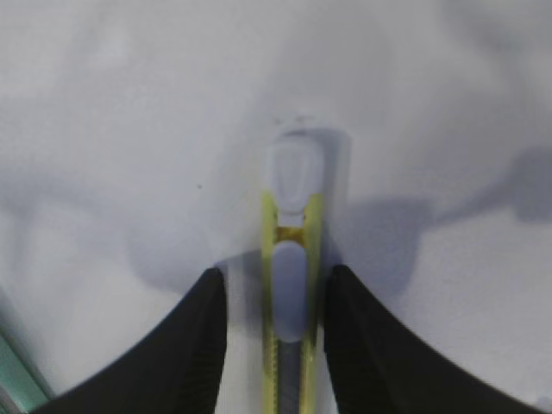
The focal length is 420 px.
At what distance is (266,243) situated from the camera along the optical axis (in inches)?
4.30

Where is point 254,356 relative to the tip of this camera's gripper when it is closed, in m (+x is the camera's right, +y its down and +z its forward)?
(-0.006, 0.023, 0.004)

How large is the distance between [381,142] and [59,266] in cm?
9.4

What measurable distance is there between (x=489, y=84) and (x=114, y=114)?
0.091m

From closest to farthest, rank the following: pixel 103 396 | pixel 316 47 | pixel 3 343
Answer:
pixel 103 396 → pixel 316 47 → pixel 3 343

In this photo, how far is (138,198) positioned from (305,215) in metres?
0.045

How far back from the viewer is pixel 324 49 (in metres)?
0.100

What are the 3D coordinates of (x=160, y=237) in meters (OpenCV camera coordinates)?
(-0.032, 0.013, 0.116)

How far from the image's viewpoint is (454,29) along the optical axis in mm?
98

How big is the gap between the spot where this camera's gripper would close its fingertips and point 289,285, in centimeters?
1.4

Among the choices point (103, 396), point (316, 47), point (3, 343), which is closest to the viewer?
point (103, 396)

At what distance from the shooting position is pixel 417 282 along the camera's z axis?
116 mm

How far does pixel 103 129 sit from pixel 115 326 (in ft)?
0.189

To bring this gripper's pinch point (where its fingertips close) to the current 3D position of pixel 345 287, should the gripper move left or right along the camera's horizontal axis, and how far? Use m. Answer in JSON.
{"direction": "right", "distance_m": 0.018}

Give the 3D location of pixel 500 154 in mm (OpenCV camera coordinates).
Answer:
(55, -9, 105)

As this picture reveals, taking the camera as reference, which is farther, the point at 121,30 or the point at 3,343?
the point at 3,343

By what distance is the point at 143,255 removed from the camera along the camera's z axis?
0.118 meters

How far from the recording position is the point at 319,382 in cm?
12.6

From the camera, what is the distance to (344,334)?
0.316 ft

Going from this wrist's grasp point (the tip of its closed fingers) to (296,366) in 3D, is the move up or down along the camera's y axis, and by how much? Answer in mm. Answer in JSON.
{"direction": "down", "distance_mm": 24}

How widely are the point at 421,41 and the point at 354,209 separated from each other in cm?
4.3

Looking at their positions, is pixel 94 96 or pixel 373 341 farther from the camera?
pixel 94 96

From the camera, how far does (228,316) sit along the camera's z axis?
12.2cm

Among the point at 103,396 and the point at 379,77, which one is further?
the point at 379,77

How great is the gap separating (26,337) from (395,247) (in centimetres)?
11.1

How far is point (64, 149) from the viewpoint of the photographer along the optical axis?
11.0cm

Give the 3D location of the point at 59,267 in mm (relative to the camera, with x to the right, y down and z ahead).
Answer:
(-61, 22, 120)
